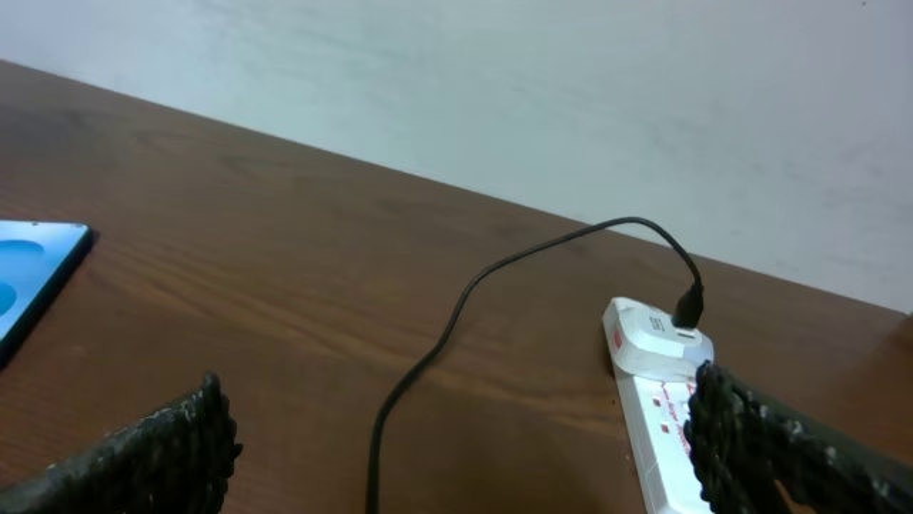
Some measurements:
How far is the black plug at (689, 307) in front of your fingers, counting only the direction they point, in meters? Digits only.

0.220

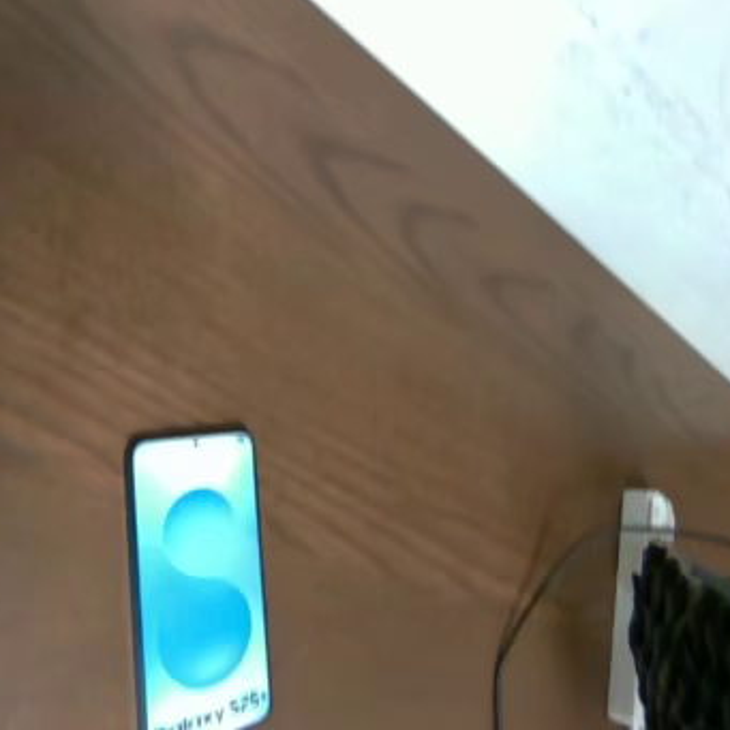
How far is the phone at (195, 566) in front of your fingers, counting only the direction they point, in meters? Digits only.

0.202

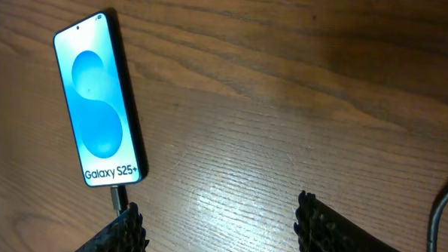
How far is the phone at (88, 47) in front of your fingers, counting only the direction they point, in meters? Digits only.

0.160

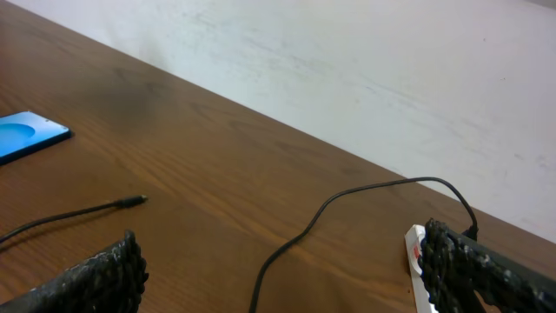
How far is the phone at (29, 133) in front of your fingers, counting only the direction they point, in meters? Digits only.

0.247

